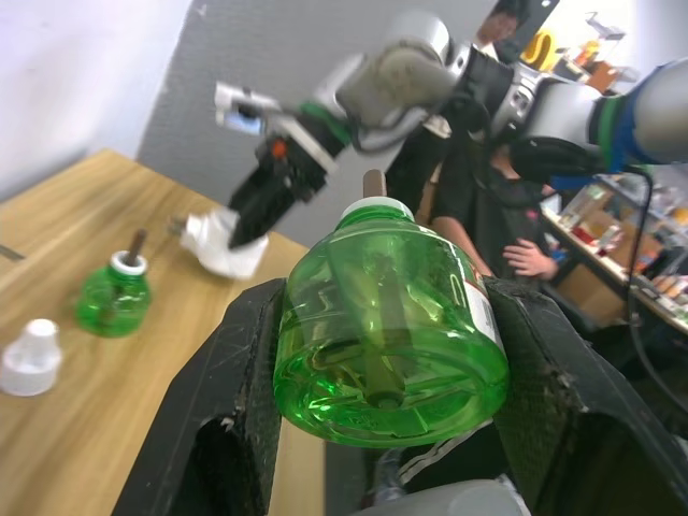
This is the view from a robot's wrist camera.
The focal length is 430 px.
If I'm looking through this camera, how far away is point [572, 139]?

12.1 inches

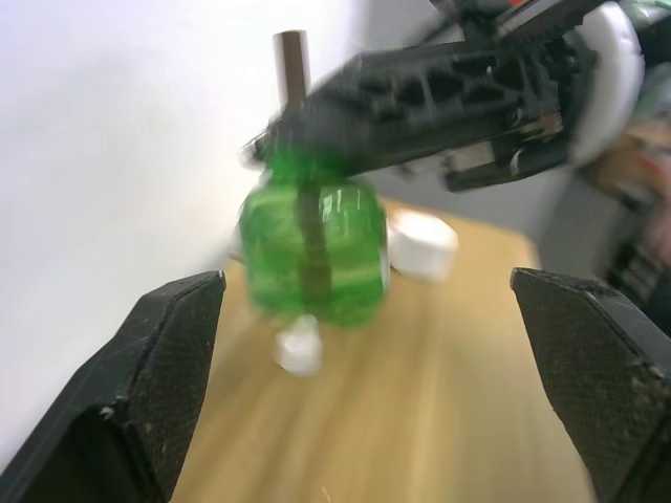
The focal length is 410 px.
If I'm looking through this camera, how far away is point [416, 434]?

10.0 inches

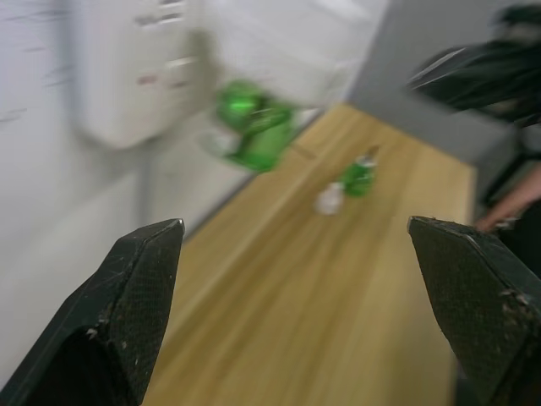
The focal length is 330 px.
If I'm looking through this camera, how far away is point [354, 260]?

15.4 inches

